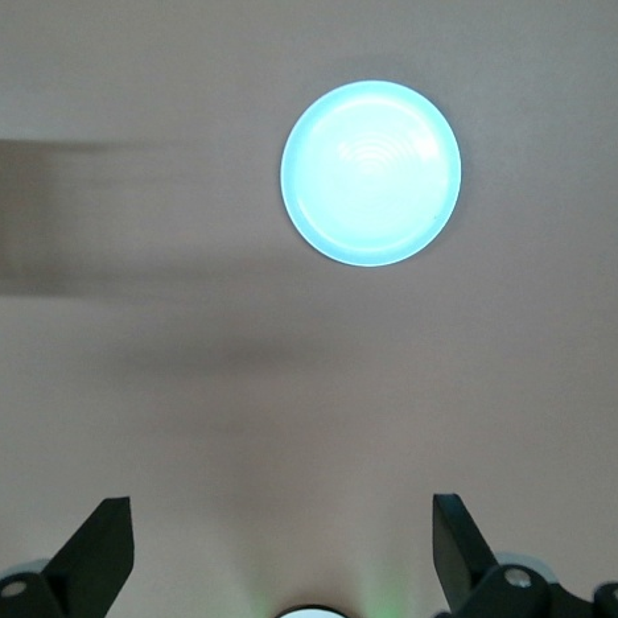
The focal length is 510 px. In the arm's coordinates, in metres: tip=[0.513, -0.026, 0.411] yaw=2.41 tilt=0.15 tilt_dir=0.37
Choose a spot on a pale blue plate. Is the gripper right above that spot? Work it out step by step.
Pale blue plate: pixel (371, 173)
Going straight down, the gripper lands at: (327, 279)
Error right in the image ≈ 0.047 m
Error up in the image ≈ 0.114 m
Image right, in the arm's axes = (cos(yaw), sin(yaw)) = (cos(2.41), sin(2.41)) = (-0.744, 0.668)
Image up, in the arm's axes = (-sin(yaw), cos(yaw)) = (-0.668, -0.744)
Move = error right × image right + error up × image up = 0.047 × (-0.744, 0.668) + 0.114 × (-0.668, -0.744) = (-0.111, -0.053) m
Goal = tip + move = (0.513, -0.026) + (-0.111, -0.053) = (0.402, -0.079) m
Distance to move = √((-0.111)² + (-0.053)²) = 0.123 m
Lined up (within 0.02 m)? 0.123 ≥ 0.02, so no
